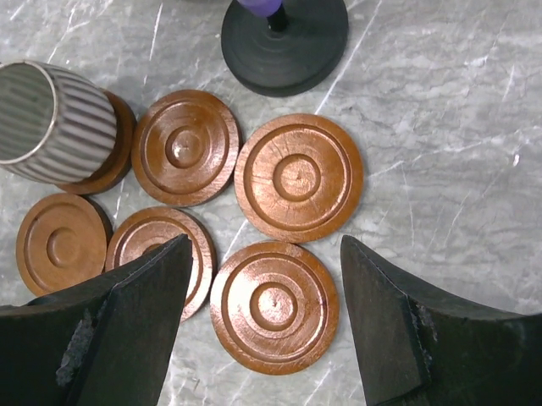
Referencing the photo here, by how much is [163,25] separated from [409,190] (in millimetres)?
286

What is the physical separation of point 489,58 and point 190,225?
0.928 feet

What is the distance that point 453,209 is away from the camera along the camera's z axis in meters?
0.260

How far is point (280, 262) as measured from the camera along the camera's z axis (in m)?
0.278

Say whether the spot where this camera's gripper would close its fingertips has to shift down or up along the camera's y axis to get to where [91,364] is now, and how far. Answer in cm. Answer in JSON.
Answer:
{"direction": "down", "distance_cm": 1.7}

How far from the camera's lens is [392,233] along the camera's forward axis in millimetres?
269

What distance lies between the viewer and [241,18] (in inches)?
11.68

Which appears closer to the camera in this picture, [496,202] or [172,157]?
[496,202]

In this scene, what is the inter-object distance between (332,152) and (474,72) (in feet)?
0.427

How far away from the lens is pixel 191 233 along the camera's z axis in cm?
29.8

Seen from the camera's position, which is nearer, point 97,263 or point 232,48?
point 232,48

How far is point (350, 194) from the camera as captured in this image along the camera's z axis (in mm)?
268

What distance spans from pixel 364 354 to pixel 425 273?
0.178m

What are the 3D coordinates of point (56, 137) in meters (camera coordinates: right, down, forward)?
(-0.168, -0.049, 0.251)

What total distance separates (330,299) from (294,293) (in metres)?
0.030

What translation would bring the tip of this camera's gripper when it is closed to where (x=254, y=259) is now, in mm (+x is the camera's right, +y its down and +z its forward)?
(-14, 31, 136)

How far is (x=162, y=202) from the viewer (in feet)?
1.003

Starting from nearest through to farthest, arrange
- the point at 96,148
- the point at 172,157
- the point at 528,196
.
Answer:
the point at 528,196 → the point at 96,148 → the point at 172,157

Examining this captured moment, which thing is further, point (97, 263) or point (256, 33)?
point (97, 263)

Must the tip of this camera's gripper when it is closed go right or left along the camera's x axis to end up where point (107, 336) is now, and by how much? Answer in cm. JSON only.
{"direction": "left", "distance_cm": 3.4}

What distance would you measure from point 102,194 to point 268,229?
0.180 meters

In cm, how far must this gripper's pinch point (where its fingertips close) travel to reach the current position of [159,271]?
5.2

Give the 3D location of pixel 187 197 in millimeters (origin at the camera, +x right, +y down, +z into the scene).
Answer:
(-81, -3, 301)

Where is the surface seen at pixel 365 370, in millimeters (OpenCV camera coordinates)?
(28, 54, 105)

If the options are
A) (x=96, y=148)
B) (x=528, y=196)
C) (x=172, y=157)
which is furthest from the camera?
(x=172, y=157)

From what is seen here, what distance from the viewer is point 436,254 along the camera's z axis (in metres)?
0.260

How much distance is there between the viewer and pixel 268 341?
276 mm
